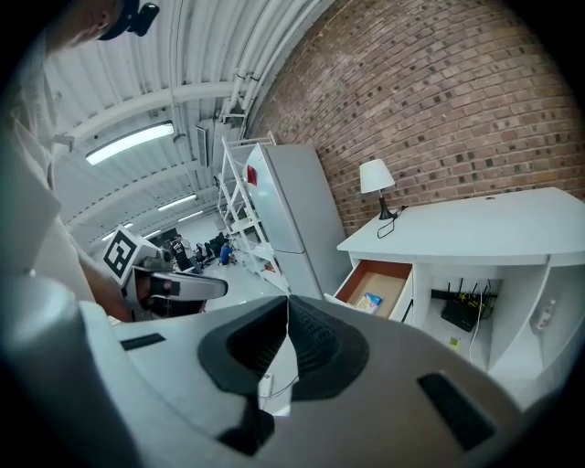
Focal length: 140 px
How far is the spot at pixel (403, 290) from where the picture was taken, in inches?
Approximately 16.7 in.

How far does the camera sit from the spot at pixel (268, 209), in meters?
1.133 m or so.

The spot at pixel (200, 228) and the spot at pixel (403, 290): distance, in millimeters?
Looks like 5537 mm.

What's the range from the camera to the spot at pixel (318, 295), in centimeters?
It's about 107.1 cm away.

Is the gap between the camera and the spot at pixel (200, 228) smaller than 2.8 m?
no

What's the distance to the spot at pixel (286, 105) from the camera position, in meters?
It's roughly 1.235 m from the lens.

